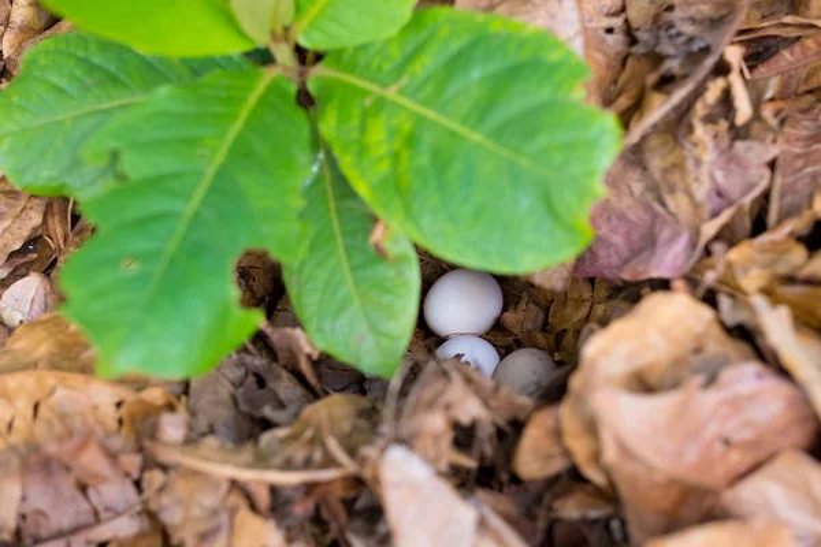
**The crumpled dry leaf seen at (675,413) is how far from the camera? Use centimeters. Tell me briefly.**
Somewhere near 30 centimetres.

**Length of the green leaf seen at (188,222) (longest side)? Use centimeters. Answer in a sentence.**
I'd put the green leaf seen at (188,222) at 10 centimetres.

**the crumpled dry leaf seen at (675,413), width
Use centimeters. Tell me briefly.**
Maybe 7 centimetres.

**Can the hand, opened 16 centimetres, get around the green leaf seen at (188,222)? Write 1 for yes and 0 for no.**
1

